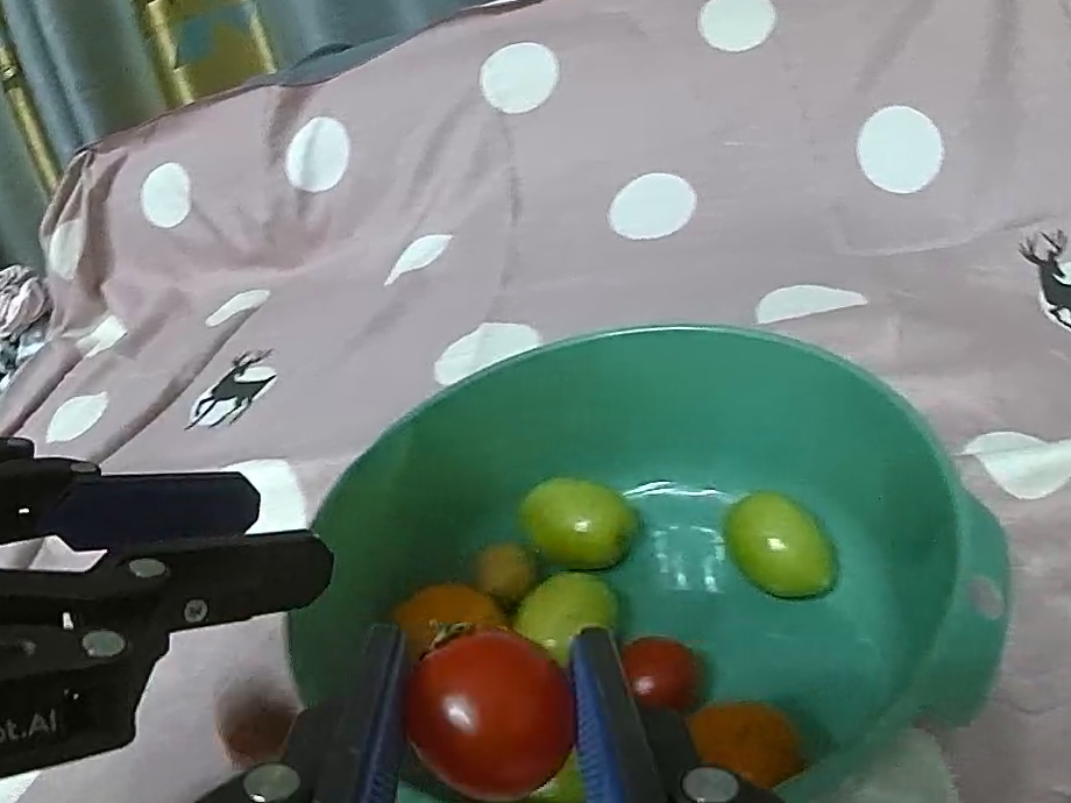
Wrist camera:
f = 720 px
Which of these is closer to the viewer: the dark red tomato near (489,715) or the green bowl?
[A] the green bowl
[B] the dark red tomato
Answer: [B] the dark red tomato
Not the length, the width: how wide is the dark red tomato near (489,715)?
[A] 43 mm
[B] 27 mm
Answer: [B] 27 mm
